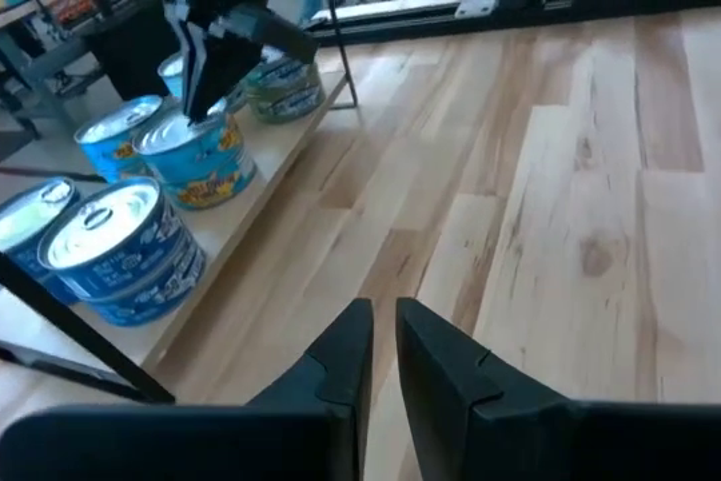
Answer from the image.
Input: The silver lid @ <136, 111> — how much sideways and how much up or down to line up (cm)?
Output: In the plane normal to the approach direction, the tool must move to align with the silver lid @ <136, 111> by 21.3 centimetres to the left and 3.5 centimetres up.
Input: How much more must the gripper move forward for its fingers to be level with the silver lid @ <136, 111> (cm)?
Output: The gripper's remaining advance to be level with the silver lid @ <136, 111> is 32.9 centimetres.
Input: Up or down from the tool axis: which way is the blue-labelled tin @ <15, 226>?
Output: To aim directly at the blue-labelled tin @ <15, 226>, the end effector must shift, in its own frame, down.
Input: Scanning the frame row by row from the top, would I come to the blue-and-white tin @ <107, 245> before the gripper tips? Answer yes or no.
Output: Yes.
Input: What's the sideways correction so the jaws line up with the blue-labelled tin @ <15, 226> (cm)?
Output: The arm's lateral step to align the jaws with the blue-labelled tin @ <15, 226> is 25.3 centimetres to the left.
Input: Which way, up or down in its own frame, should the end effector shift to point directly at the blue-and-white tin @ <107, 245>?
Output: To aim directly at the blue-and-white tin @ <107, 245>, the end effector must shift, in its own frame, down.
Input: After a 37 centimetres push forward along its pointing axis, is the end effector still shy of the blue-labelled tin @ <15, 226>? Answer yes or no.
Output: no
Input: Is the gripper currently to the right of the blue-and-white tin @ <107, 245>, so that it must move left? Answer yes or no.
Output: yes
